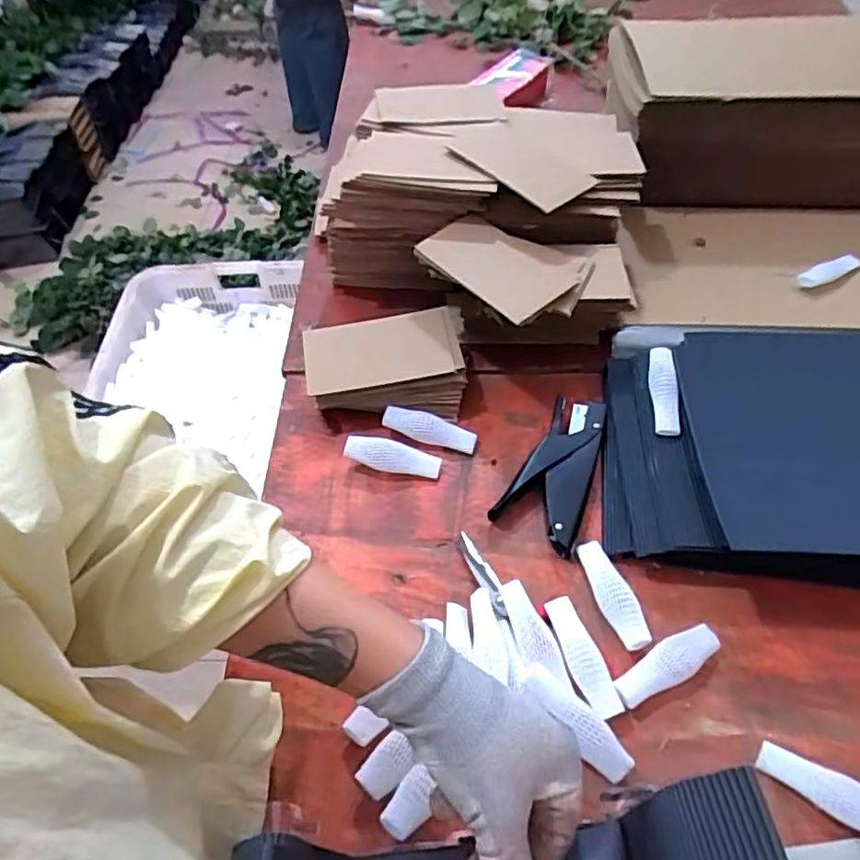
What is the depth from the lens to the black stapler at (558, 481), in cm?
55.2
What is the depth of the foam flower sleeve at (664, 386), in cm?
57.2
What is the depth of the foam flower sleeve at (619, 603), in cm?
48.6
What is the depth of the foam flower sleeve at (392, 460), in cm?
57.0
